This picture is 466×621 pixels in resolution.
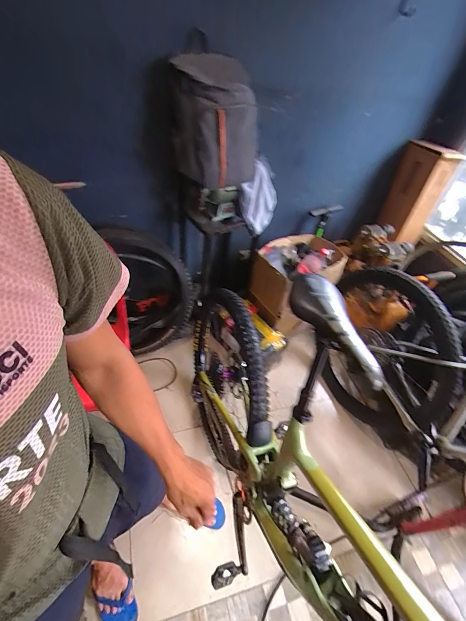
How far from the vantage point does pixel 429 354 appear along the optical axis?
118.8cm

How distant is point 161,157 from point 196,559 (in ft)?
4.91

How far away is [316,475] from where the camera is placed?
665 millimetres

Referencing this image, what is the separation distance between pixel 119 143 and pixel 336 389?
152.3 cm

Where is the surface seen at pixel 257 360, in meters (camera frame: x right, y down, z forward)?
(0.074, 0.150, 0.918)

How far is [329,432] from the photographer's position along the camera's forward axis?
1.54 meters

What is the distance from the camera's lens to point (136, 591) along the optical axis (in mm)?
1025

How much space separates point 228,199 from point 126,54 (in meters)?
0.57

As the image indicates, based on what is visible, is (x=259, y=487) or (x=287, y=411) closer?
(x=259, y=487)

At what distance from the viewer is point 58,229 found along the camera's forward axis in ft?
0.79

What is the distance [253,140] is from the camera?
113.0cm

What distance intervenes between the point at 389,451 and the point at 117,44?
192.8cm

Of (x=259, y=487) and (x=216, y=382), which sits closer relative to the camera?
(x=259, y=487)

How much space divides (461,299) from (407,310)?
22.3cm

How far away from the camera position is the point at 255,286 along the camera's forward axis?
1.62 m

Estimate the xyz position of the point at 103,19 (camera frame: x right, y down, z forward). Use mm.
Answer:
(-425, -955, 1003)

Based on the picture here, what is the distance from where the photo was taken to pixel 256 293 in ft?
5.33

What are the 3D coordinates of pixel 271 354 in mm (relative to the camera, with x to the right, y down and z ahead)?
(185, 212, 1476)

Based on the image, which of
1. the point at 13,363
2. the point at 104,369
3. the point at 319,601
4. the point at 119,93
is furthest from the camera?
the point at 119,93

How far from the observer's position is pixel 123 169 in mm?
1381

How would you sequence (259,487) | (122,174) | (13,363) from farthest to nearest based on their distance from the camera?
(122,174)
(259,487)
(13,363)

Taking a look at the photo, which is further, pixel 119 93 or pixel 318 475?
pixel 119 93

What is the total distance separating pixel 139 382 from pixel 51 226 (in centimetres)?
29.0
